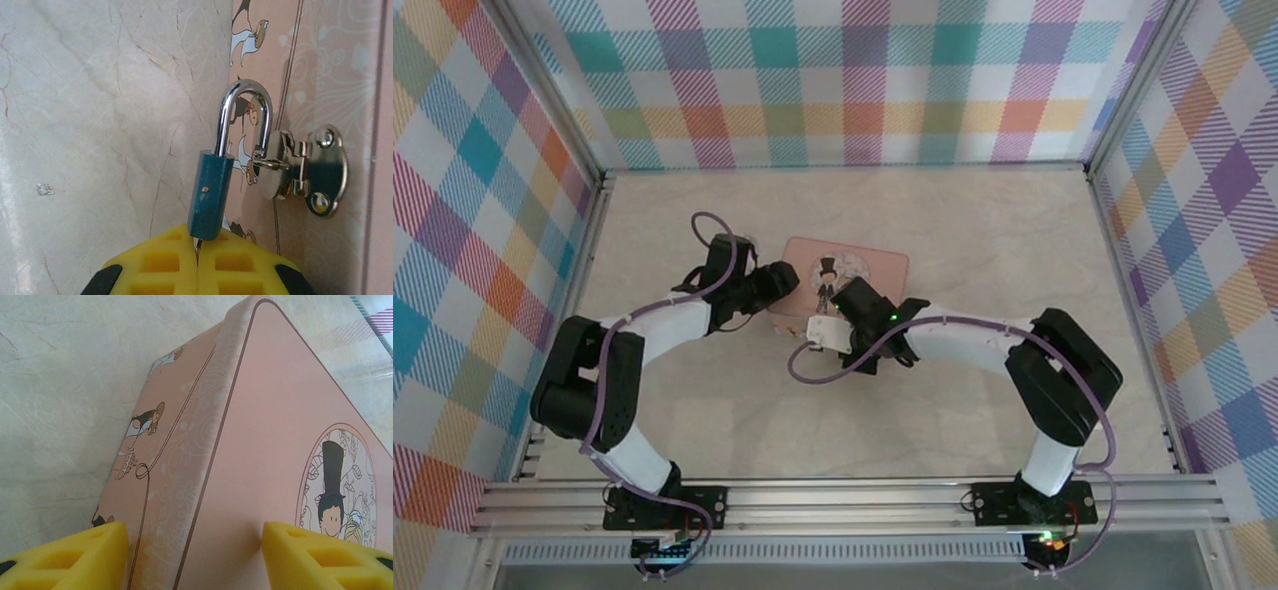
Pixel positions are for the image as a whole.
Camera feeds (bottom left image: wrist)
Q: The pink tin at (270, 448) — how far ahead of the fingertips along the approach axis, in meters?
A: 0.020m ahead.
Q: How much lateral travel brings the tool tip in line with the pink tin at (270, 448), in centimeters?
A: Maybe 3.1cm to the right.
